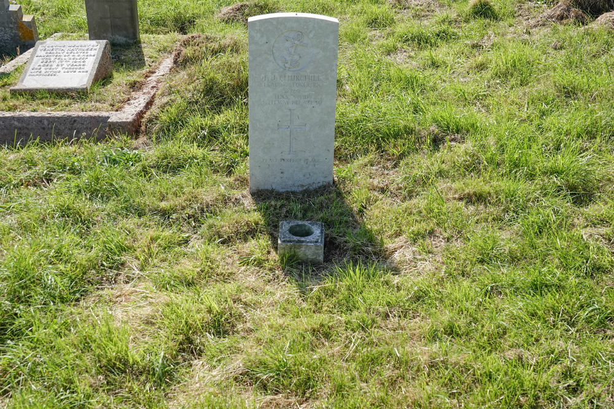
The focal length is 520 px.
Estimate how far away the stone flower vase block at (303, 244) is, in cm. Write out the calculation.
Endpoints: (277, 242), (324, 242)
True size ≈ 28.9 cm
Size in pixels = 324 - 277 = 47 px
Distance from the camera = focal length · true size / size in pixels = 520 · 28.9 / 47 = 319.7 cm
